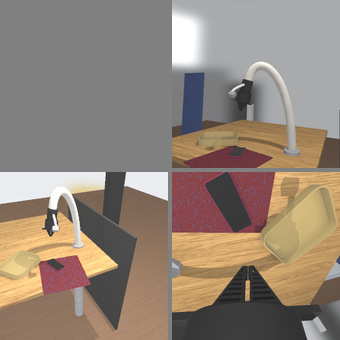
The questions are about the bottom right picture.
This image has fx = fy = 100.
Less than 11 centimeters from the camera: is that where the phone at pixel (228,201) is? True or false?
False.
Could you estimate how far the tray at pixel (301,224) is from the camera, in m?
0.366 meters.
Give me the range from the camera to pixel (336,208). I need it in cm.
36.2 centimeters.
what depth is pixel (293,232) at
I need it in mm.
379 millimeters.
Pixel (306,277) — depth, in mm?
623 millimeters.
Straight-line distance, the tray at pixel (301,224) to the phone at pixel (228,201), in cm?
26.4 centimeters.
